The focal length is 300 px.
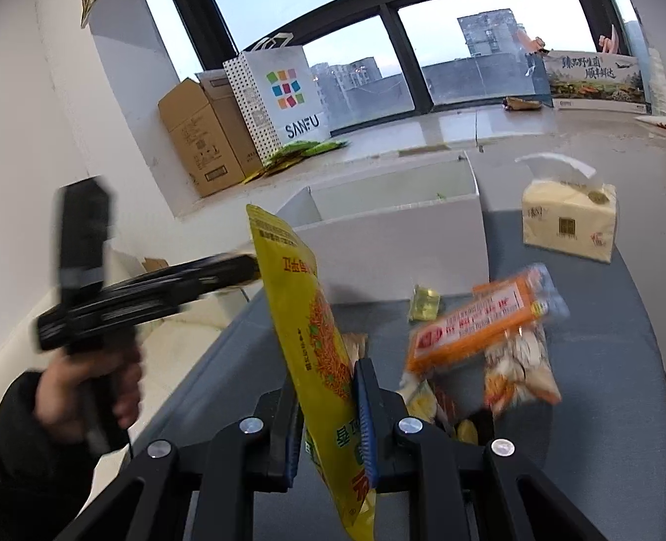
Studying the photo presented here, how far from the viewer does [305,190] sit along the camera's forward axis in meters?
0.541

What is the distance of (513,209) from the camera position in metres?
0.456

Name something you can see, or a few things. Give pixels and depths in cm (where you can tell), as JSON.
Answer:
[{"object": "yellow snack bag", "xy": [313, 343], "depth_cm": 9.4}, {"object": "glossy white sill ledge", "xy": [432, 131]}, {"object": "tissue pack", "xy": [570, 220], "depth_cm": 28.6}, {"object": "wide black-framed window", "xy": [432, 37]}]

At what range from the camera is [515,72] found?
2.287 feet

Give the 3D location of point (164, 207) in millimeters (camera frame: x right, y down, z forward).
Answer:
(-569, -223, 909)

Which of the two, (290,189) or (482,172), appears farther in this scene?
(290,189)

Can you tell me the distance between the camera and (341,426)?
9.5 cm

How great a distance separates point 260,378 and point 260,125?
799mm

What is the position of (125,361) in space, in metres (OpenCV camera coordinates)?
(-0.151, 0.064, 0.177)

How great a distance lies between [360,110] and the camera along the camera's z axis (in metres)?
1.038

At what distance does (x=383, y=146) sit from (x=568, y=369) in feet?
1.705

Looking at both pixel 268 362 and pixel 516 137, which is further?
pixel 516 137

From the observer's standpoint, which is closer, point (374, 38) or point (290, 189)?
point (290, 189)

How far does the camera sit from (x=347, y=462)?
0.315ft

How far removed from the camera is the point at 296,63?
2.971ft

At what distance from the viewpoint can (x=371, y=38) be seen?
2.745 feet

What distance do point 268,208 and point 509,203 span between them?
0.531 meters

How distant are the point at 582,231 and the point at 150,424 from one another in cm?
61.7
